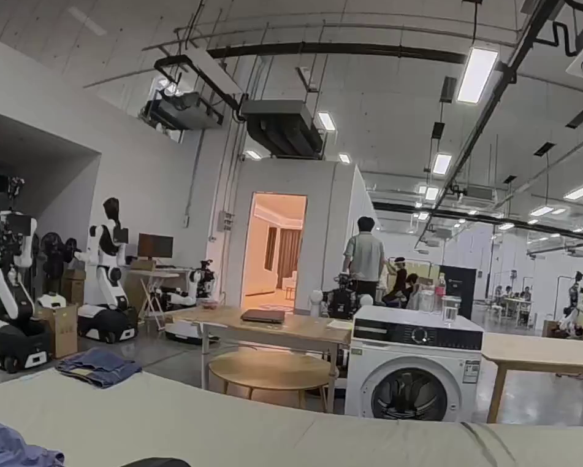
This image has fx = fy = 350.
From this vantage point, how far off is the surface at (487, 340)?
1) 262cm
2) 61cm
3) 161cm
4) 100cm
3
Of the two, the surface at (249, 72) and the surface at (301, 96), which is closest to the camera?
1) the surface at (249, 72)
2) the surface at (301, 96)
1
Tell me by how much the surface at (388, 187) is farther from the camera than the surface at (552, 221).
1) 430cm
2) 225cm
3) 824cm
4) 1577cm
2
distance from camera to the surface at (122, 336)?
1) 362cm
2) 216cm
1
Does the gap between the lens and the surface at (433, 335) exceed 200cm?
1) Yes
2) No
2
